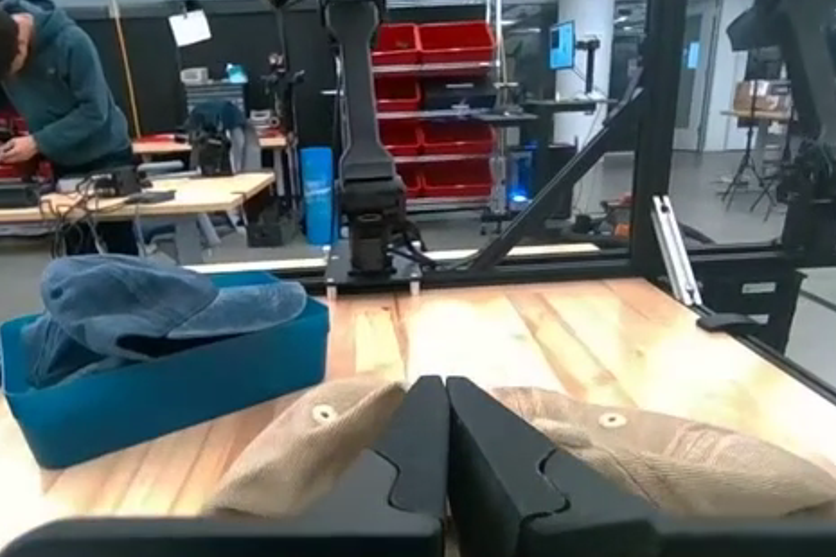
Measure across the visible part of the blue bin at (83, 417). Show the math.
Physical size ≈ 24.4 cm
Edge pixels: (7, 394), (322, 374)
Size in pixels = √((322 - 7)² + (394 - 374)²) = 316 px
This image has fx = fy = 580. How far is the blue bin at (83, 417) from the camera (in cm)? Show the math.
Distance from the camera = focal length · physical size / size in pixels = 580 · 24.4 / 316 = 44.8 cm
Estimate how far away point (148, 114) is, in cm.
506.3
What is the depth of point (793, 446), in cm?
41.4
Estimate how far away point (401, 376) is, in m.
0.546
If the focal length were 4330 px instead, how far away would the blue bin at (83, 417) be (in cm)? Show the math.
Distance from the camera = focal length · physical size / size in pixels = 4330 · 24.4 / 316 = 334.3 cm
